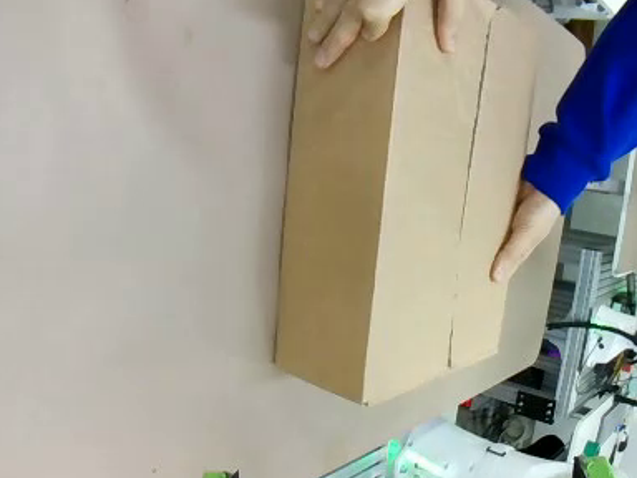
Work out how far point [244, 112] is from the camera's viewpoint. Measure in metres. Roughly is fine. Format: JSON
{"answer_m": 0.45}
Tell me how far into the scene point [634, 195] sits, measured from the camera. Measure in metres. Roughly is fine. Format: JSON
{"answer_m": 1.78}
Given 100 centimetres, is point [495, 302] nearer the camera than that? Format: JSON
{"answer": true}
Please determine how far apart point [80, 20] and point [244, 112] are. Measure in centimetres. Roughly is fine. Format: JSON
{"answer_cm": 15}
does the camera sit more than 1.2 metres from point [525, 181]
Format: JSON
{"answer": false}
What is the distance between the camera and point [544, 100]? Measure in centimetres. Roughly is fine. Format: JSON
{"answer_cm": 87}
